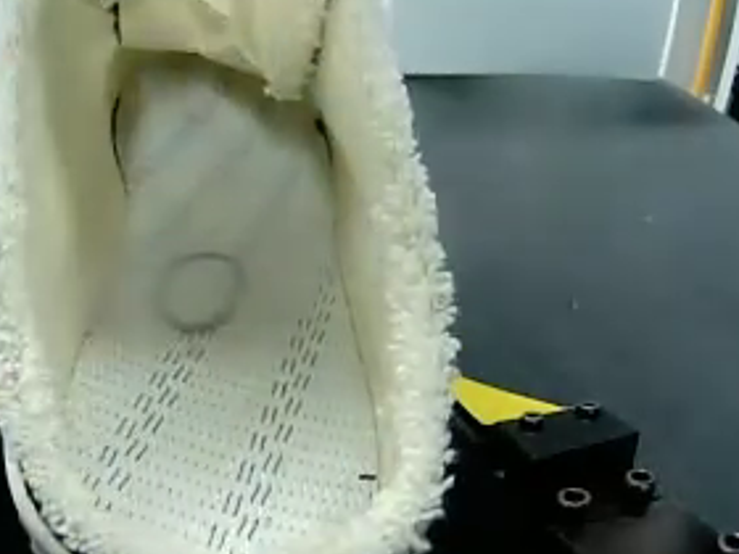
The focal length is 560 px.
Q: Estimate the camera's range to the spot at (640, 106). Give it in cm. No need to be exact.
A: 36
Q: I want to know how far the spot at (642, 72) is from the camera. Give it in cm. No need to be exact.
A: 42
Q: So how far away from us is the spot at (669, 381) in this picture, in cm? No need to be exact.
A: 15
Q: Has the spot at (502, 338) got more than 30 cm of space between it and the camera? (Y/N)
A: N
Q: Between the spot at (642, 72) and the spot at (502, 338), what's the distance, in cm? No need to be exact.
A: 39
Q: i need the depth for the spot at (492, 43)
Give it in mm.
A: 340
